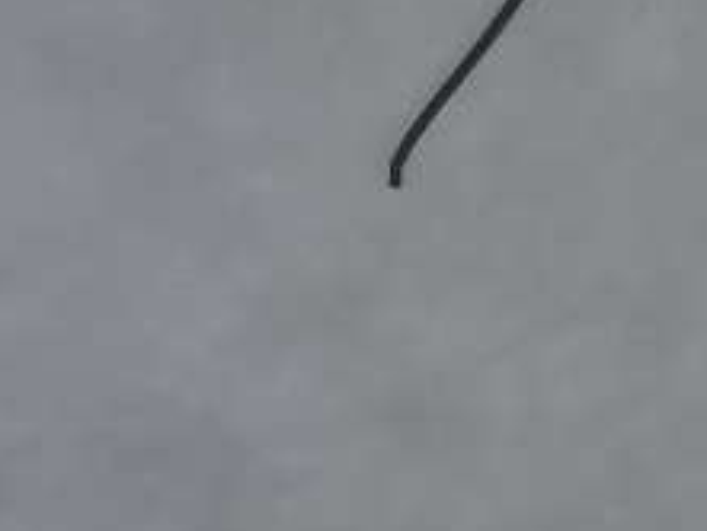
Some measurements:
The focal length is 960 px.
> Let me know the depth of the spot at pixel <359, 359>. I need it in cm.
43.6 centimeters
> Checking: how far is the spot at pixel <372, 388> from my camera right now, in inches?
17.6 inches
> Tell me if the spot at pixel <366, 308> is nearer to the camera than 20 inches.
yes
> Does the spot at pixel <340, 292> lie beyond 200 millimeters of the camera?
yes
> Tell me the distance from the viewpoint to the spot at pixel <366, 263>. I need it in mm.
407 millimeters
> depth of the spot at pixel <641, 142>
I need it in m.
0.392 meters
